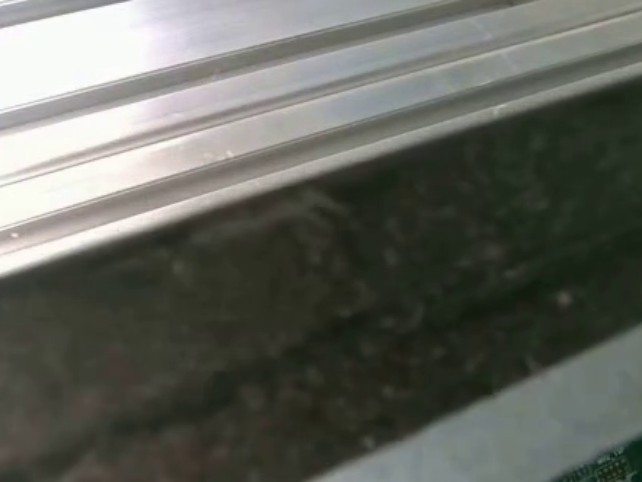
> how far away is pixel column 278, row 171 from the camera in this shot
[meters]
0.210 m.
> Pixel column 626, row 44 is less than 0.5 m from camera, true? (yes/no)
Yes.
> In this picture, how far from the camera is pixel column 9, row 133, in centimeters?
19.0 cm.
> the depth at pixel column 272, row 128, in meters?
0.214 m.
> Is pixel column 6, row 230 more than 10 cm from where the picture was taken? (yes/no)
Yes.
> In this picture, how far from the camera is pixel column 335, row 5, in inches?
9.2 in.
